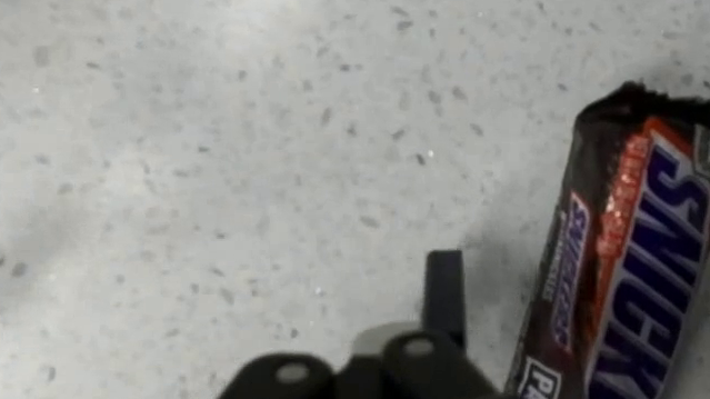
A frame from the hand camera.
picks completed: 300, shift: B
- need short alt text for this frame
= Wrapped candy bar beside a robot gripper
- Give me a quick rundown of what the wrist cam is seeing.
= A Snickers bar in a dark brown wrapper lies on a pale speckled surface at the right side of the view, partly cut off by the frame. Dark gripper parts show at the bottom edge. The rest of the surface in view looks clear.
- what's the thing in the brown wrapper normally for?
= Eating as a snack
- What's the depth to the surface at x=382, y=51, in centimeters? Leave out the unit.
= 18.1
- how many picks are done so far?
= 300 picks are done so far.
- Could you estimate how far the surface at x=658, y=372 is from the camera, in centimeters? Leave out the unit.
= 15.1
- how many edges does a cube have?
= 12 edges
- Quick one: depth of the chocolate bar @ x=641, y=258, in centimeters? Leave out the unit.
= 14.9
